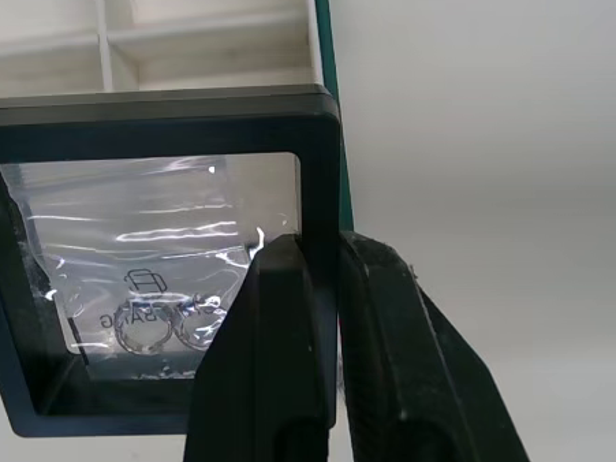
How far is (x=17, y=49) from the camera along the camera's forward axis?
201mm

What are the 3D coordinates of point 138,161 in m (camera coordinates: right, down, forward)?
(-0.032, -0.013, 0.098)

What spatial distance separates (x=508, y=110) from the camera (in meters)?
0.236

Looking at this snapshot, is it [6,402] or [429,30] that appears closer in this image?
[6,402]

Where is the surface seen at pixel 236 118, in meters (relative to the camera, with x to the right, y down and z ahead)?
(-0.011, -0.018, 0.085)

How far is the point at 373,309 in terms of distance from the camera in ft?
0.239

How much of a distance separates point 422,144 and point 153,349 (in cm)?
16.0

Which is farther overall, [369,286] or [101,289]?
[101,289]

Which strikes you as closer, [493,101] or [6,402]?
[6,402]

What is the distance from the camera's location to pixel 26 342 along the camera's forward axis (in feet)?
0.344

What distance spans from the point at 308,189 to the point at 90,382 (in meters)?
0.068

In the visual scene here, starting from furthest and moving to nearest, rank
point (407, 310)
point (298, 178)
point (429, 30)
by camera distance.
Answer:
point (429, 30)
point (298, 178)
point (407, 310)

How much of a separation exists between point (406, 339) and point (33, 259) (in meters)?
0.077

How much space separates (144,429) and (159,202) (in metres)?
0.049

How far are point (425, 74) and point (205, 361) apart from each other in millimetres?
197

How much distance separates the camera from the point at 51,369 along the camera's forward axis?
11.3cm

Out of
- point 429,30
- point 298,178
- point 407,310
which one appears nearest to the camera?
point 407,310

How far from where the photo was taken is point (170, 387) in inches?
4.59

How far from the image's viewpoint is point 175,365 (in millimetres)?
118

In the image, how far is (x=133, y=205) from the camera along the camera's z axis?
0.102 metres

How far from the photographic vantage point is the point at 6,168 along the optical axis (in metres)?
0.095

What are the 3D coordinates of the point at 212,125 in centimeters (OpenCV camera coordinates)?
(-1.5, -1.7, 8.4)

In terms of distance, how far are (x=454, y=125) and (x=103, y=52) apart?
14.9 cm
